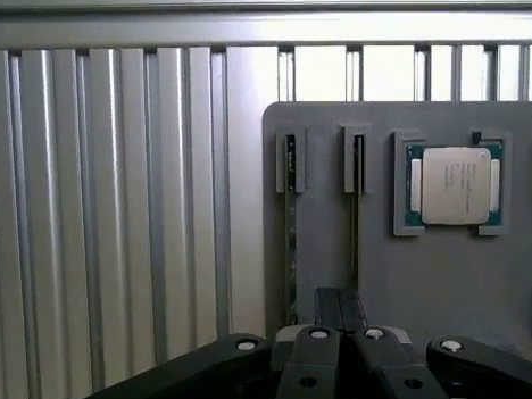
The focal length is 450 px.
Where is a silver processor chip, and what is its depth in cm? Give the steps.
Pixel: (456, 173)
Opposite edges: (455, 147), (455, 224)
Span in the image = 224 - 147 = 77 px
Real span ≈ 4.2 cm
Distance from the camera = focal length × real span / span in the image = 450 × 4.2 / 77 = 24.5 cm
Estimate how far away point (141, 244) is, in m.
0.27
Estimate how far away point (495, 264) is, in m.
0.26
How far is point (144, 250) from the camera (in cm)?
27.0
